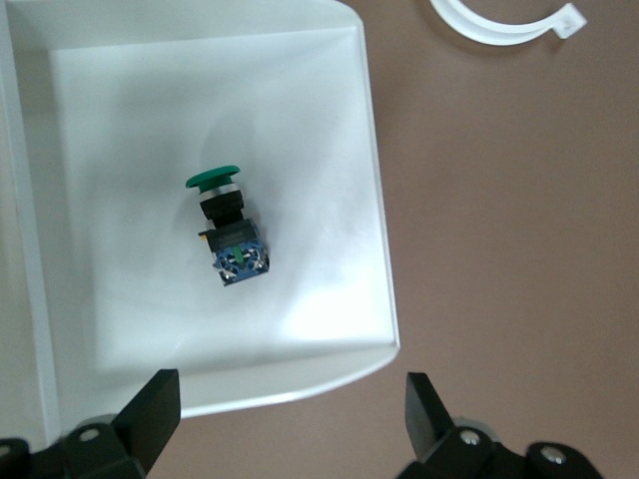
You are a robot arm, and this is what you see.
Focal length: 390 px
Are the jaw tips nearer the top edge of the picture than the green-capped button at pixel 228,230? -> no
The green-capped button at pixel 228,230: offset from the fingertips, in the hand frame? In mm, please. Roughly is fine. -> left: 52, up: 55, forward: 105
